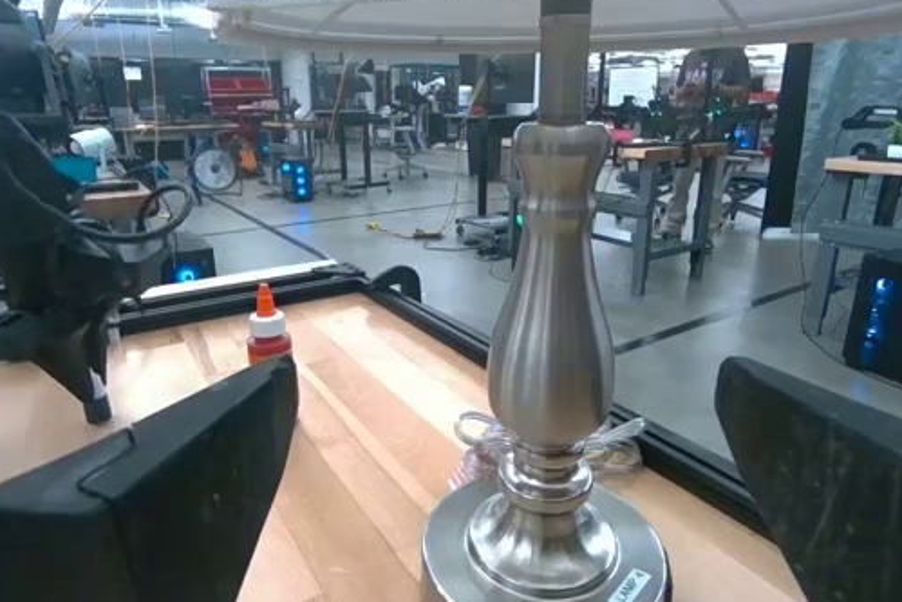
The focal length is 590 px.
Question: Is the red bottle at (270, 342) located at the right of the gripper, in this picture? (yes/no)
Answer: no

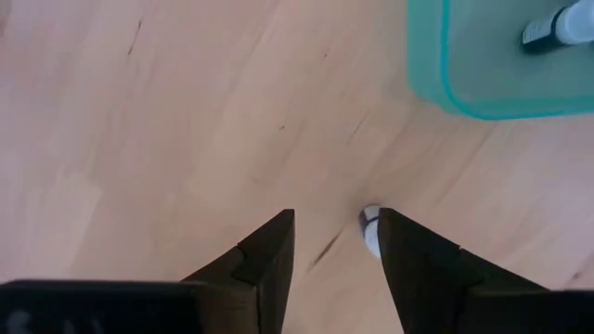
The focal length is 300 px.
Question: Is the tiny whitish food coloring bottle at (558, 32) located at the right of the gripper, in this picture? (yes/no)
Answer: yes

